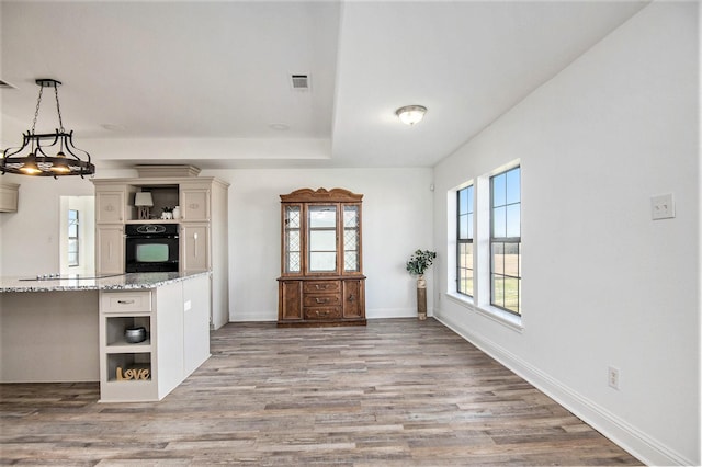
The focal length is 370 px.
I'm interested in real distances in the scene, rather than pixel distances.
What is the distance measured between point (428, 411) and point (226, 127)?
383 centimetres

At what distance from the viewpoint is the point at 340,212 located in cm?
533

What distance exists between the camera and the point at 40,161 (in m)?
2.82

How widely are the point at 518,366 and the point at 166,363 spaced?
294 centimetres

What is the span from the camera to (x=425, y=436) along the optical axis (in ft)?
7.22

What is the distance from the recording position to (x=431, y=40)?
7.14 feet

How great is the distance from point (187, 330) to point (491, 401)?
2.62m

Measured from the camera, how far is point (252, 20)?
2.35 metres

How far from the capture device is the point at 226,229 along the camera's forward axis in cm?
562

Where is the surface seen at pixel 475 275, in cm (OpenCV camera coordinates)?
(142, 48, 418)

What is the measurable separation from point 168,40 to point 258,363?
9.37 ft

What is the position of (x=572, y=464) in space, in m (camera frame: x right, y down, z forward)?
(1.15, 1.21, 1.91)

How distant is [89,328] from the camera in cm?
305

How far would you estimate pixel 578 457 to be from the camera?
1959 millimetres

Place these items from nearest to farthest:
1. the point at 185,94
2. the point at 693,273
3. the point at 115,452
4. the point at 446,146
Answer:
the point at 693,273 < the point at 115,452 < the point at 185,94 < the point at 446,146

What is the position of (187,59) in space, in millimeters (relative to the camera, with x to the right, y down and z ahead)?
(-1274, -1351, 2840)

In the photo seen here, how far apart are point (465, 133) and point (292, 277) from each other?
294 centimetres

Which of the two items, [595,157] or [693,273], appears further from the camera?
[595,157]

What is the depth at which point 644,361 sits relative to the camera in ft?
6.30

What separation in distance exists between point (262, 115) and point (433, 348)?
127 inches

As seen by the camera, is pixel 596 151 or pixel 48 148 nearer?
pixel 596 151

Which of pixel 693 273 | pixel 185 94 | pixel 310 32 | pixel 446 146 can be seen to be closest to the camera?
pixel 693 273

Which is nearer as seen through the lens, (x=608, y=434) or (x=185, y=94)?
(x=608, y=434)
